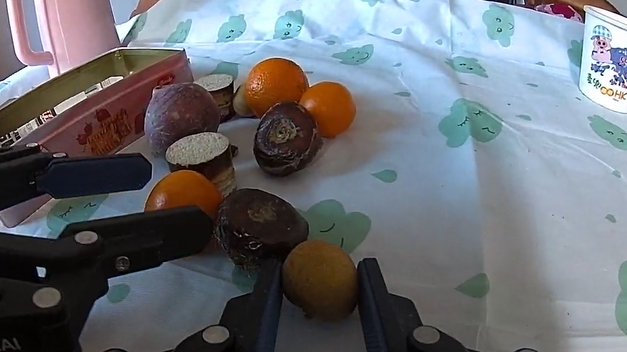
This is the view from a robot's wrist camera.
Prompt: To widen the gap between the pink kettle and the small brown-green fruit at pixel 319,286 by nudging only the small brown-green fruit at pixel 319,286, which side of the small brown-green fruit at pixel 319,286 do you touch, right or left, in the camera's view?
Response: Left

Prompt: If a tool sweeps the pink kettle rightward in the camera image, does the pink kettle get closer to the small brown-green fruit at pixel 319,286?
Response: Yes

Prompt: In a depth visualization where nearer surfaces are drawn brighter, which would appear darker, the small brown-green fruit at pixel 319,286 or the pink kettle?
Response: The pink kettle

